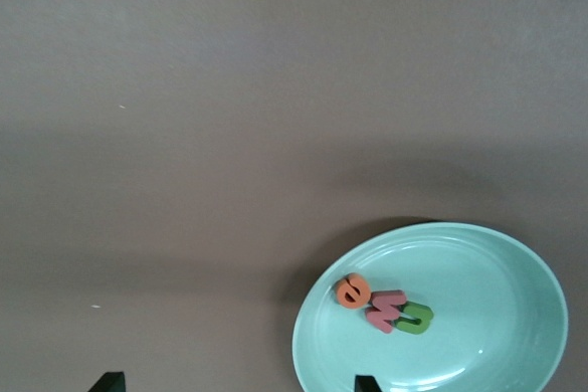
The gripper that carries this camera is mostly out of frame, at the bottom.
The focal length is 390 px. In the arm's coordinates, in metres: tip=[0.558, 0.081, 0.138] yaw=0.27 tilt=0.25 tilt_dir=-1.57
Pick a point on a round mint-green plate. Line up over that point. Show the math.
Round mint-green plate: at (461, 376)
Where the gripper would land: (264, 255)
Error right in the image ≈ 0.163 m
Error up in the image ≈ -0.106 m
Image right, in the arm's axes = (cos(yaw), sin(yaw)) = (cos(0.27), sin(0.27)) = (0.964, 0.267)
Image up, in the arm's axes = (-sin(yaw), cos(yaw)) = (-0.267, 0.964)
Move = error right × image right + error up × image up = 0.163 × (0.964, 0.267) + (-0.106) × (-0.267, 0.964) = (0.185, -0.059) m
New position = tip + move = (0.558, 0.081) + (0.185, -0.059) = (0.743, 0.022) m
Distance to move = √(0.185² + (-0.059)²) = 0.194 m
Already lined up (within 0.02 m)? 0.194 ≥ 0.02, so no
